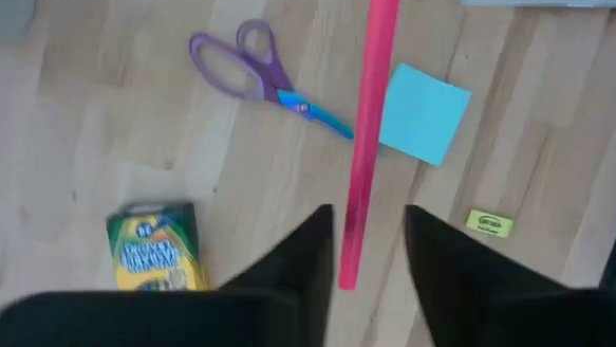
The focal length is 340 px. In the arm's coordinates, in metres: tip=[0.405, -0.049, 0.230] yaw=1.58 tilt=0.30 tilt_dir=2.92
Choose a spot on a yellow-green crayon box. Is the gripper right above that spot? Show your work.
Yellow-green crayon box: at (150, 227)
Where the gripper would land: (334, 167)
Error right in the picture ~ -0.168 m
Error up in the picture ~ -0.053 m
Picture right, in the arm's axes = (cos(yaw), sin(yaw)) = (cos(1.58), sin(1.58)) = (-0.009, 1.000)
Picture up, in the arm's axes = (-sin(yaw), cos(yaw)) = (-1.000, -0.009)
Move = error right * picture right + error up * picture up = -0.168 * (-0.009, 1.000) + (-0.053) * (-1.000, -0.009) = (0.055, -0.168) m
Target = tip + move = (0.405, -0.049) + (0.055, -0.168) = (0.460, -0.217) m
Length of the move = sqrt(0.055**2 + (-0.168)**2) = 0.177 m
Lined up (within 0.02 m)? 0.177 >= 0.02, so no
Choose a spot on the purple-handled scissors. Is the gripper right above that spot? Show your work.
Purple-handled scissors: at (272, 89)
Where the gripper would land: (334, 167)
Error right in the picture ~ -0.059 m
Error up in the picture ~ 0.075 m
Picture right, in the arm's axes = (cos(yaw), sin(yaw)) = (cos(1.58), sin(1.58)) = (-0.009, 1.000)
Picture up, in the arm's axes = (-sin(yaw), cos(yaw)) = (-1.000, -0.009)
Move = error right * picture right + error up * picture up = -0.059 * (-0.009, 1.000) + 0.075 * (-1.000, -0.009) = (-0.074, -0.060) m
Target = tip + move = (0.405, -0.049) + (-0.074, -0.060) = (0.331, -0.109) m
Length of the move = sqrt((-0.074)**2 + (-0.060)**2) = 0.095 m
Lined up (within 0.02 m)? 0.095 >= 0.02, so no
